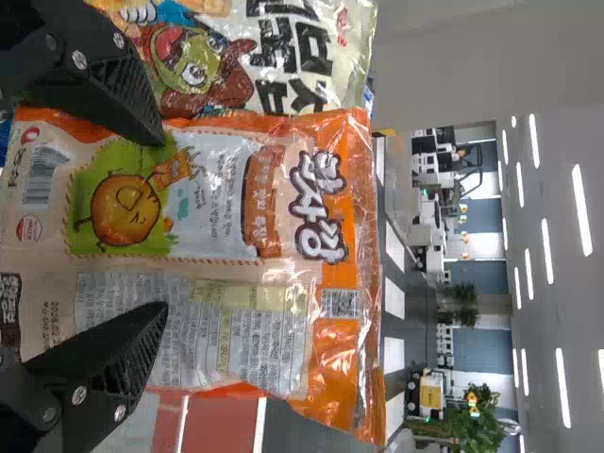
Kindly provide the distance between point (125,334) and point (396,38). Measure in cm.
179.2
Okay, point (106,138) versus point (533,48): which one's closer to the camera?
point (106,138)
whether point (125,334) is farther from the viewer than point (328,74)
Answer yes or no.
No.
Distance from point (106,138) to point (271,140)? Measure in cm.
7.3
Tell me how far into the scene point (396,38) sits, measured from the camera. Measure in cm.
163.1
